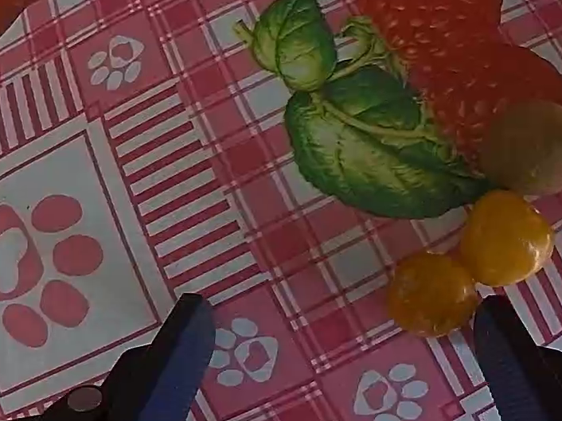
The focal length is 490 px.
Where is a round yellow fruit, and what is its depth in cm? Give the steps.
Location: (506, 239)
Edge pixels: (470, 273), (534, 209)
Apparent size = sqrt((534 - 470)^2 + (273 - 209)^2) = 91 px
Physical size: about 2.1 cm
Depth = focal length * physical size / apparent size = 490 * 2.1 / 91 = 11.3 cm
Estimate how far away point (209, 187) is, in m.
0.13
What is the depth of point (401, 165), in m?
0.13
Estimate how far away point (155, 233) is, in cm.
12.5
